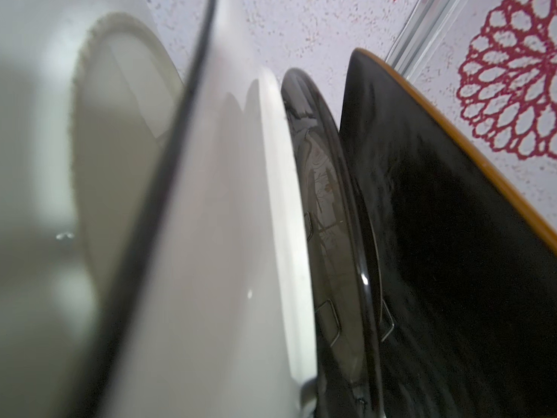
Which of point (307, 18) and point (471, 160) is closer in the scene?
point (471, 160)

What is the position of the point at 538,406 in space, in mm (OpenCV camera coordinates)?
(94, 67, 84)

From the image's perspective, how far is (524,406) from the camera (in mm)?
90

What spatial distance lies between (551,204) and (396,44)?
303 mm

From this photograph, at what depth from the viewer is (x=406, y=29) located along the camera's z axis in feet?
1.233

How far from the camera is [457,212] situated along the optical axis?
108 mm

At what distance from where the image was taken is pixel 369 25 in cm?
36.4

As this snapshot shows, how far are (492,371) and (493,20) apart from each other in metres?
0.408

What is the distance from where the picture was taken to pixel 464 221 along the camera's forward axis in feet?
0.346

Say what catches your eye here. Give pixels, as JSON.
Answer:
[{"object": "dark round plate", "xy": [330, 220]}, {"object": "white plate", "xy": [214, 259]}]

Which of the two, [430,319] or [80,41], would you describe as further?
[430,319]

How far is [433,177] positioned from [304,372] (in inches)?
4.08

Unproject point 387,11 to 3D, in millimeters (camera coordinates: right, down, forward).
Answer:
(161, -273, 356)

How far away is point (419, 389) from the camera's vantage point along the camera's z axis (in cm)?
16.5

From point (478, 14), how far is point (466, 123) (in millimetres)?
136

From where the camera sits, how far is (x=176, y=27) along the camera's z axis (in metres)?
0.297

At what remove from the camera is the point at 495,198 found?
8.7cm

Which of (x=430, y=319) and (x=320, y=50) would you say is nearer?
(x=430, y=319)
